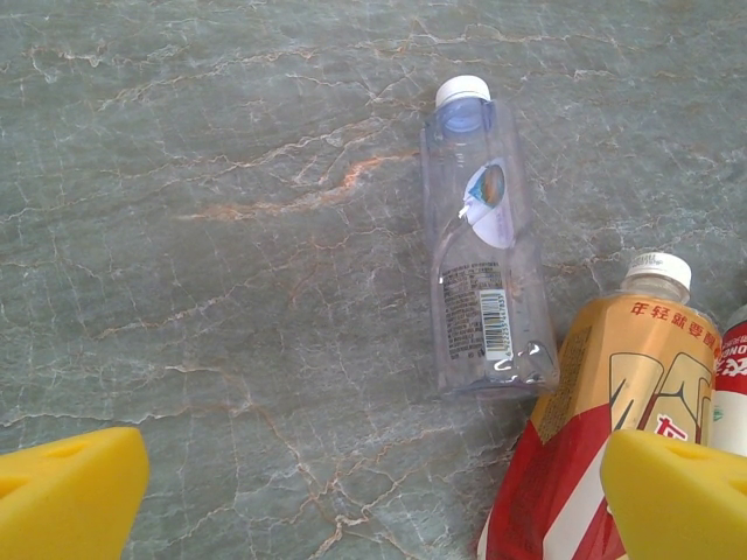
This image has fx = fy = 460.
Side offset from my fingertips to the white cap located at 462,86? Answer in cm. Just the number. Positive means right.
5.0

What is the depth value of the white cap located at 462,86? Answer in cm. Just the number.
26.1

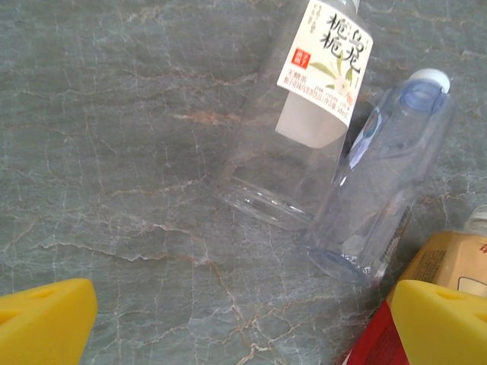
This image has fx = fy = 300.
Side offset from my fingertips to the white flower label located at 323,70? Answer in cm. Just the number. Positive means right.
5.1

What is the depth value of the white flower label located at 323,70? Answer in cm. Just the number.
19.3

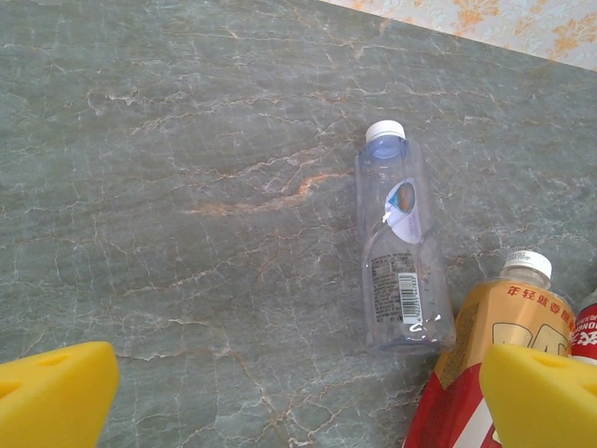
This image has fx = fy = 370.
Side offset from my fingertips to the white cap located at 527,259? Answer in cm. Just the number. Count right as positive.
16.5

What is the depth value of the white cap located at 527,259? Answer in cm. Just the number.
26.2

